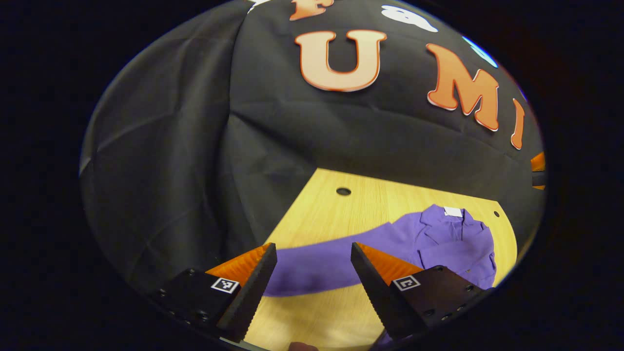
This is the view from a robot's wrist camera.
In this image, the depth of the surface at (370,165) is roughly 0.634 m.
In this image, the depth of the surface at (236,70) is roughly 0.459 m.
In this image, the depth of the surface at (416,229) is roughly 0.382 m.
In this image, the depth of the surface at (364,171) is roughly 0.665 m.
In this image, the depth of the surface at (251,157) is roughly 0.703 m.
